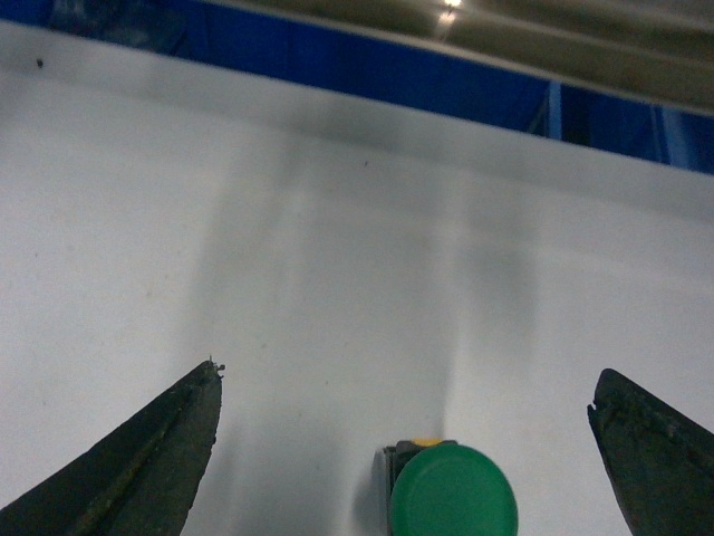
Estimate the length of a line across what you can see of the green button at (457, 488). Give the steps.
Actual size ≈ 3.1 cm
Endpoints: (393, 488), (511, 488)
Apparent size = 511 - 393 = 118 px
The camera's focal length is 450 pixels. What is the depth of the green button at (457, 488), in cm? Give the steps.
Distance = focal length · actual size / apparent size = 450 · 3.1 / 118 = 11.8 cm
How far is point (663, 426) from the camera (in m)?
0.079
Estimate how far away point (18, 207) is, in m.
0.239
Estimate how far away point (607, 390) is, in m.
0.094
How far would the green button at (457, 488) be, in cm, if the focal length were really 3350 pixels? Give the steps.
Distance = focal length · actual size / apparent size = 3350 · 3.1 / 118 = 88.0 cm
